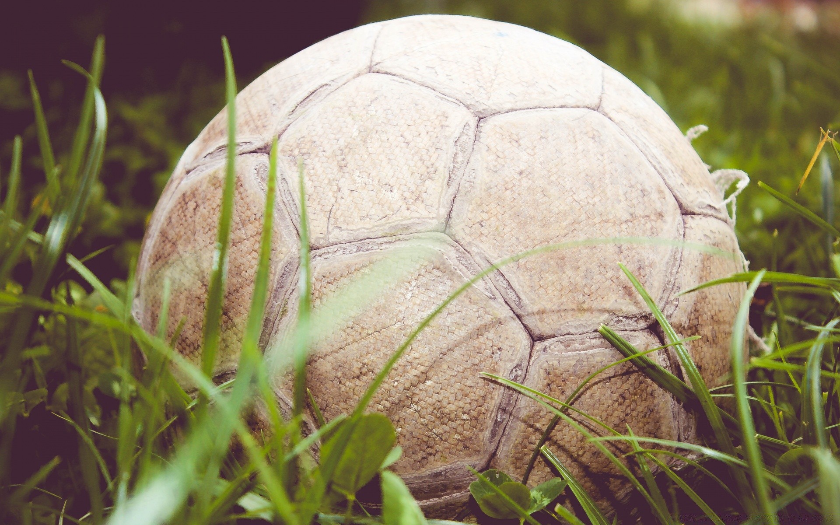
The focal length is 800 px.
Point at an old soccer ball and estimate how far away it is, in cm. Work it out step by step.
Pixel: (474, 204)
Edges: (180, 166), (735, 309)
Size in the image = sqrt((735 - 180)^2 + (309 - 166)^2) = 573 px
True size: about 20.8 cm
Distance = focal length * true size / size in the image = 800 * 20.8 / 573 = 29.0 cm
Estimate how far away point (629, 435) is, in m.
0.287
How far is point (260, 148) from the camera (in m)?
0.307
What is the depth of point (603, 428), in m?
0.286
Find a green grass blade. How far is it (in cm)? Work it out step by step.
Pixel: (222, 231)
Edges: (209, 375), (227, 40)
Size in the image = sqrt((227 - 209)^2 + (375 - 40)^2) = 335 px
True size: about 10.5 cm
Distance = focal length * true size / size in the image = 800 * 10.5 / 335 = 25.1 cm
